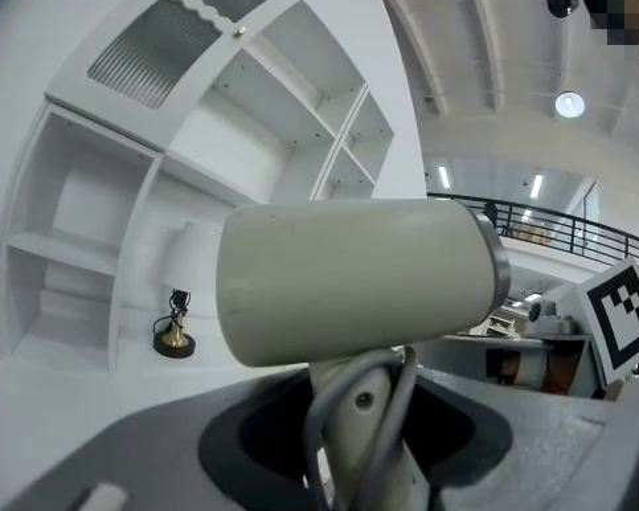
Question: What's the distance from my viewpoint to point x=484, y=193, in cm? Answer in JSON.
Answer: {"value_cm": 410.0}

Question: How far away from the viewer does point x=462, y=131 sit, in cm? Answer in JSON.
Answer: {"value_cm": 342.1}

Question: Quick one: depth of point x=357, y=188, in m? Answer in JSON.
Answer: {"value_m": 0.875}

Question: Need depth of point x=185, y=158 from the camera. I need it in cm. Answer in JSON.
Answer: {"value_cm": 36.9}

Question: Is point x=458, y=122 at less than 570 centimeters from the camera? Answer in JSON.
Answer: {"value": true}

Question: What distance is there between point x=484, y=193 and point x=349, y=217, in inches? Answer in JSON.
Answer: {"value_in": 240.4}

